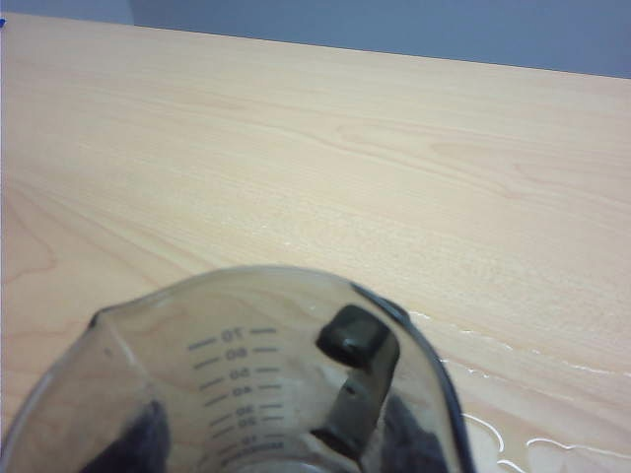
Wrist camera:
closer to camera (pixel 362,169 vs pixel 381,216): Pixel 381,216
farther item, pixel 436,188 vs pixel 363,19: Pixel 363,19
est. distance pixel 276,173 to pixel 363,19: 11.4 inches
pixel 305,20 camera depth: 19.6 inches
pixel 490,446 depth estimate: 4.9 inches
